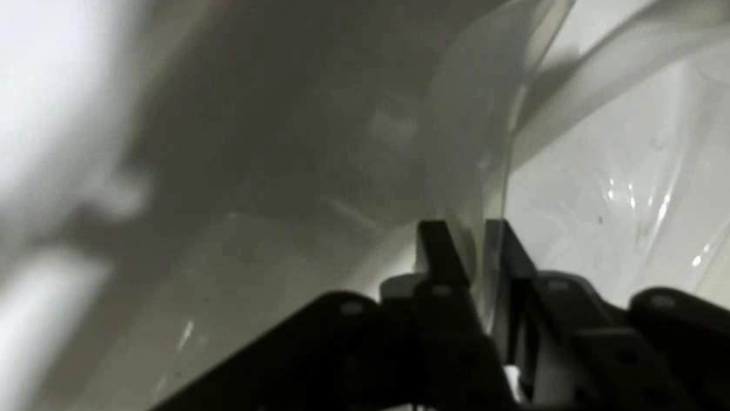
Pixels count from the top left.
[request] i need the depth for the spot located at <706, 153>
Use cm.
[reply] Depth: 36.5 cm.
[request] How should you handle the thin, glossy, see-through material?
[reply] Gently, so it doesn't tear.
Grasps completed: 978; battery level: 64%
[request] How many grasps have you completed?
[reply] I have completed 978 grasps.
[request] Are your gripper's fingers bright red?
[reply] No, they're black.
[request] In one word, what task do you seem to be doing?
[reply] Grasping
